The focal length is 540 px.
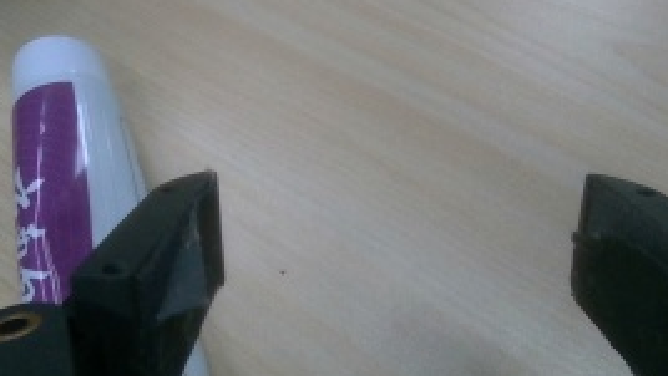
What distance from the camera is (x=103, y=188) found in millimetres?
142

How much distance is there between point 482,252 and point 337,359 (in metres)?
0.050

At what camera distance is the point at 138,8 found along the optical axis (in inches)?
8.35

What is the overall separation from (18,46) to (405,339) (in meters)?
0.179

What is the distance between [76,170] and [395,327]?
92mm

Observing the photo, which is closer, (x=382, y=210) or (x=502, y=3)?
(x=382, y=210)

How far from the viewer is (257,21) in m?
0.205

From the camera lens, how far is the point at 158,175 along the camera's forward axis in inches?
6.77

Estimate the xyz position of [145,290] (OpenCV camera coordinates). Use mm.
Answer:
(-22, 12, 66)

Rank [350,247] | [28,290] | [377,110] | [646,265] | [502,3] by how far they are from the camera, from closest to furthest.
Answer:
[646,265]
[28,290]
[350,247]
[377,110]
[502,3]

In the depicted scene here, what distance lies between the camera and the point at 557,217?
0.511ft

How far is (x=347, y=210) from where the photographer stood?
162 mm

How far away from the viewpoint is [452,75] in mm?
185

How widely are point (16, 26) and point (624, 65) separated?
22.7 centimetres

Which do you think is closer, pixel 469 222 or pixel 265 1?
pixel 469 222

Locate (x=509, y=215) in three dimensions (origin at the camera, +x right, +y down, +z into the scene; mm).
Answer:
(51, 8, 157)

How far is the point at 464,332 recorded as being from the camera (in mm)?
141

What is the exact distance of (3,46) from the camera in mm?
207

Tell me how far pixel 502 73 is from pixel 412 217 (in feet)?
0.213

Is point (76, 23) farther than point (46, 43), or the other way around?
point (76, 23)

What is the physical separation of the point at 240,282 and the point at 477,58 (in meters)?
0.111

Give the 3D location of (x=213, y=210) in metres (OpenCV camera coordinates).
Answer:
(-0.020, 0.004, 0.093)

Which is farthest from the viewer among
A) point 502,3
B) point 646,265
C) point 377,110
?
point 502,3
